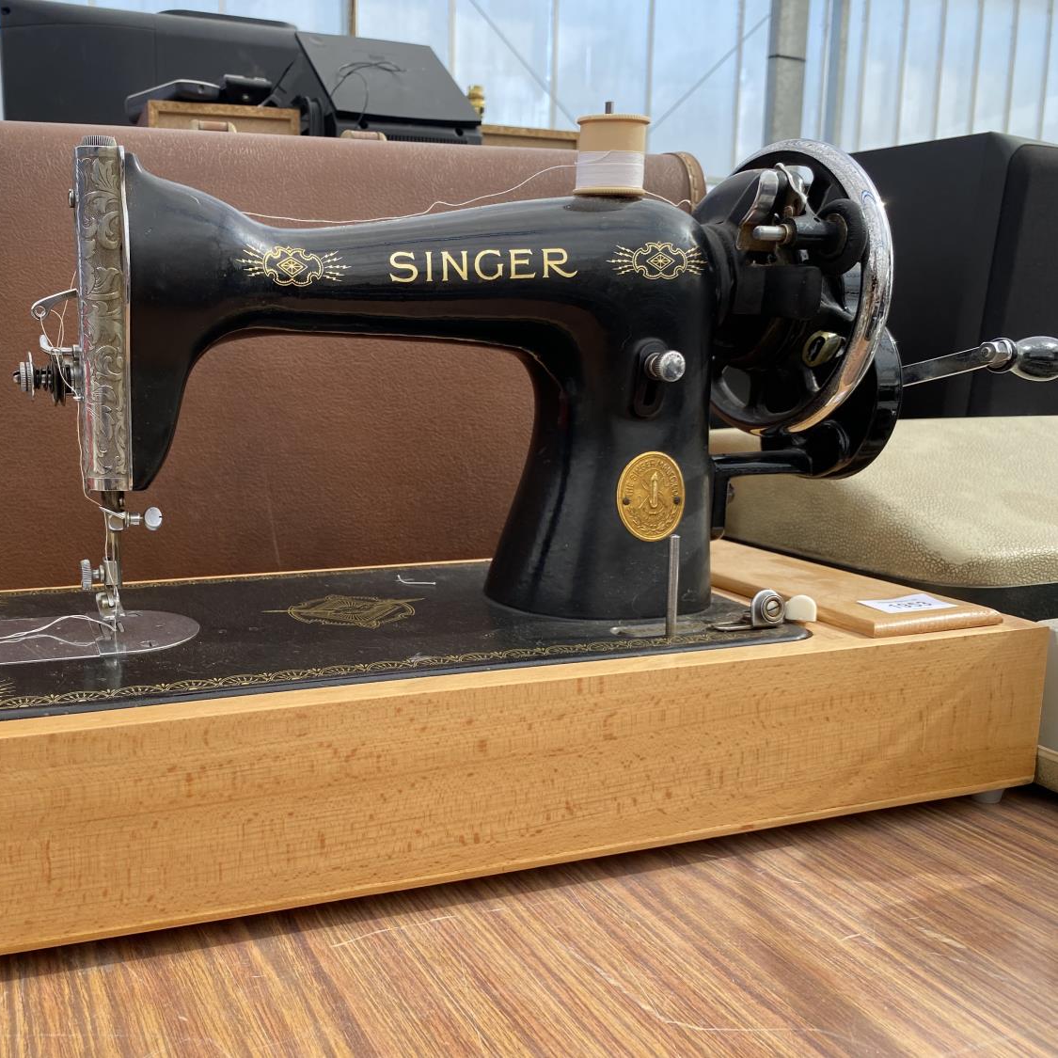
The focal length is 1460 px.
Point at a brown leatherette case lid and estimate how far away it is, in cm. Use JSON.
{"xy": [243, 402], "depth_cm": 75.8}
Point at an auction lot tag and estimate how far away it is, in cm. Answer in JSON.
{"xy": [907, 604], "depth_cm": 62.8}
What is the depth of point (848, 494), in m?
0.72
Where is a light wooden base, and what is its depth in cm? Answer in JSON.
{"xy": [386, 781], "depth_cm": 52.5}
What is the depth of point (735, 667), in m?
0.57
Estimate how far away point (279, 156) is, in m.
0.75
